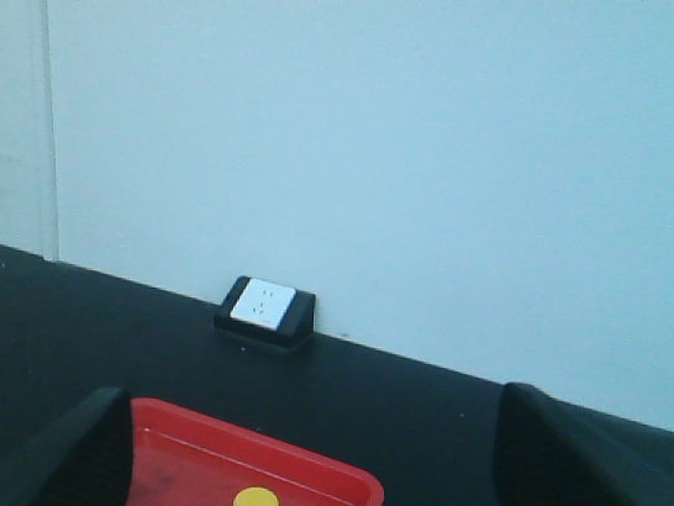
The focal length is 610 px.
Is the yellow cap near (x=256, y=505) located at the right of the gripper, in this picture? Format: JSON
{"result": false}

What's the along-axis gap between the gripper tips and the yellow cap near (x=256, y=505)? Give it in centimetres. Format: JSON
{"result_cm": 32.1}

